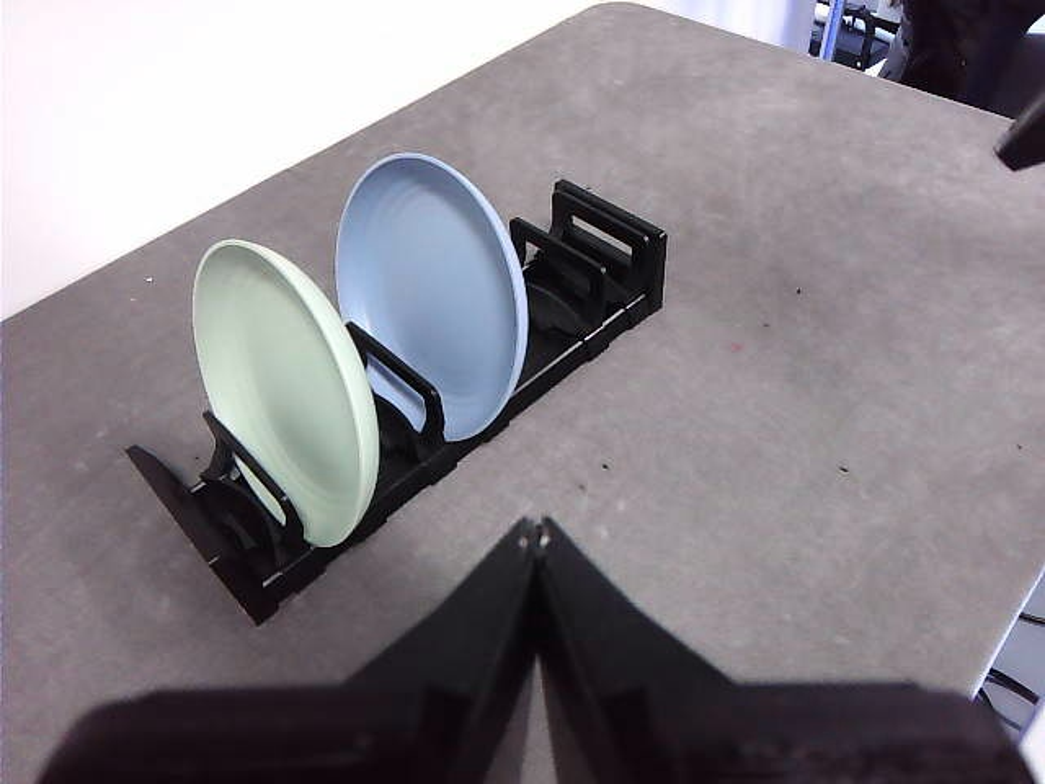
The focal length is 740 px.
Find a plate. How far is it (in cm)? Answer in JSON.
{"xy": [284, 376], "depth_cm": 48.9}
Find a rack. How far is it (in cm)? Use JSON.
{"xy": [593, 270], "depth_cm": 56.5}
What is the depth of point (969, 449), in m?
0.516
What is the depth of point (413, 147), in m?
0.825
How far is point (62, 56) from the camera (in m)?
0.613
